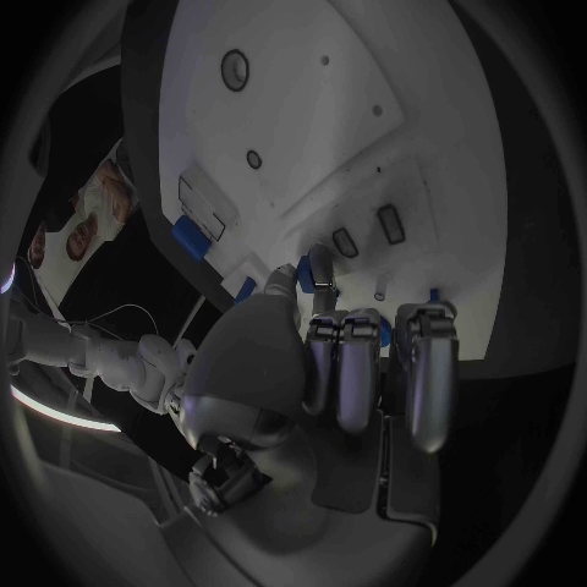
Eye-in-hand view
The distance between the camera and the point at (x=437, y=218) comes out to 0.080 meters.
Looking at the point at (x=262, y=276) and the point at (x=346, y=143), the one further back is the point at (x=262, y=276).
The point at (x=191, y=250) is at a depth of 0.218 meters.
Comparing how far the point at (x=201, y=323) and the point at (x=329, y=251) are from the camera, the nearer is the point at (x=329, y=251).
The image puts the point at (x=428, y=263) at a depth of 0.105 meters.
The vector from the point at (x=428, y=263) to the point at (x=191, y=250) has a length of 0.284 meters.
